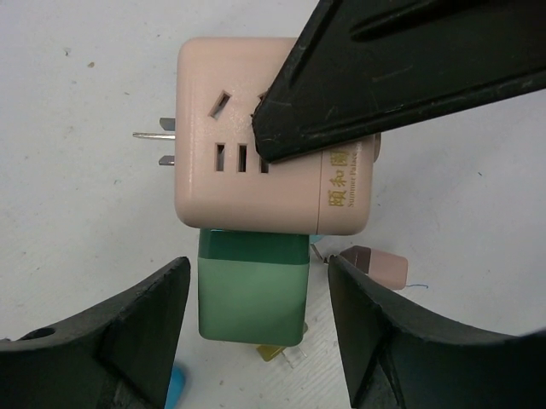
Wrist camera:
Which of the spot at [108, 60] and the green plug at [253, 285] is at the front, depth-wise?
the green plug at [253, 285]
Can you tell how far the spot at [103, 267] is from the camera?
26.7 cm
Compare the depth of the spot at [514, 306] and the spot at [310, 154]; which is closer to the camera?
the spot at [310, 154]
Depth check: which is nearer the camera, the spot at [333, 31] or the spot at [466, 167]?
the spot at [333, 31]
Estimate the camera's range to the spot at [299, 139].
8.3 cm
